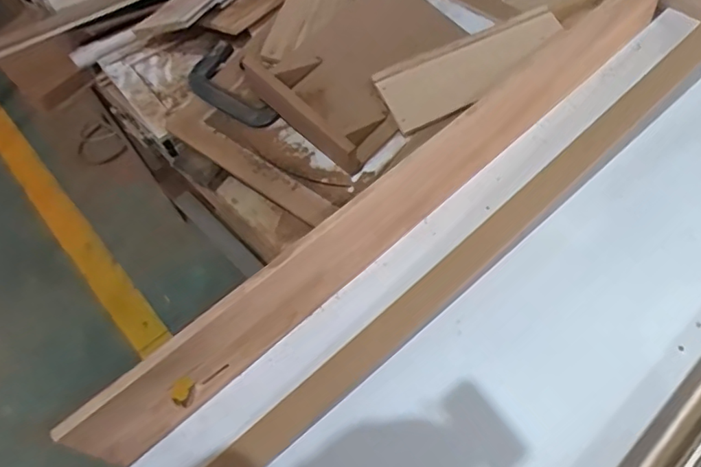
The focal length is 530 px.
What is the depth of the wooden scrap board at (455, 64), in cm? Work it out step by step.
Edge pixels: (385, 106), (561, 25)
Physical size ≈ 31.5 cm
Size in the image = √((561 − 385)² + (106 − 25)²) = 194 px
Distance = focal length × physical size / size in the image = 530 × 31.5 / 194 = 86.1 cm
